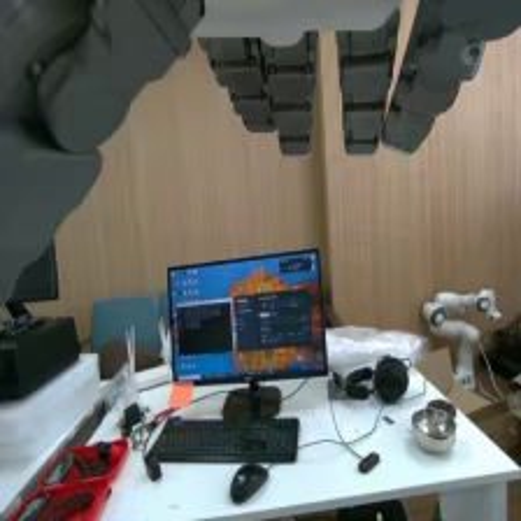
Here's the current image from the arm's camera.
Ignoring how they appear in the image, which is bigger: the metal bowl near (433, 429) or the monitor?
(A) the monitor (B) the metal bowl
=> A
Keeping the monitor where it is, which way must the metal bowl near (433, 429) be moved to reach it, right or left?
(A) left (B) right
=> A
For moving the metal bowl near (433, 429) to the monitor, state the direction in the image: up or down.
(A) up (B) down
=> A
